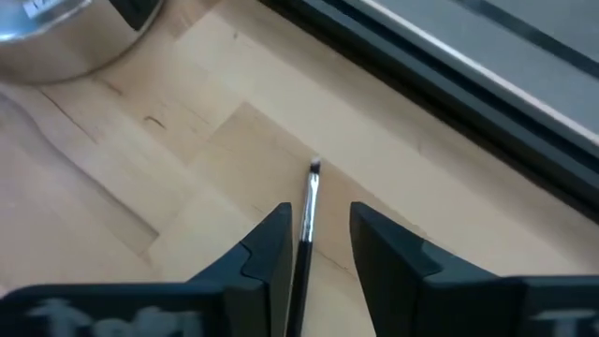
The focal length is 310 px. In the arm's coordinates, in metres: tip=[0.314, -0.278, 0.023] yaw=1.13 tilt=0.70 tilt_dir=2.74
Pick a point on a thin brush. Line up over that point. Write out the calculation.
Thin brush: pixel (305, 234)
Spot straight below the gripper: (323, 229)
Offset right in the image ≈ -0.008 m
Offset up in the image ≈ -0.003 m
Image right, in the arm's axes = (cos(yaw), sin(yaw)) = (cos(1.13), sin(1.13)) = (0.427, 0.904)
Image up, in the arm's axes = (-sin(yaw), cos(yaw)) = (-0.904, 0.427)
Move = offset right × image right + offset up × image up = -0.008 × (0.427, 0.904) + (-0.003) × (-0.904, 0.427) = (-0.001, -0.009) m
Goal = tip + move = (0.314, -0.278) + (-0.001, -0.009) = (0.313, -0.287) m
Length of the move = √((-0.001)² + (-0.009)²) = 0.009 m
Lined up before moving (within 0.02 m)? 0.009 < 0.02, so yes
